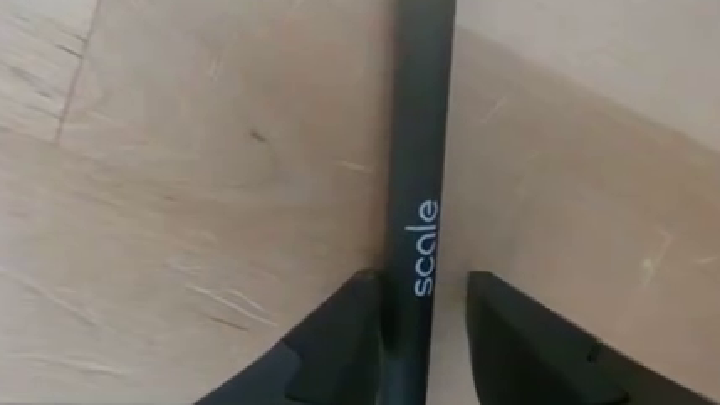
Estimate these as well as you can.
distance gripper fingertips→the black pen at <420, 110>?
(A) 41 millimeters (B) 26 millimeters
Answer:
A
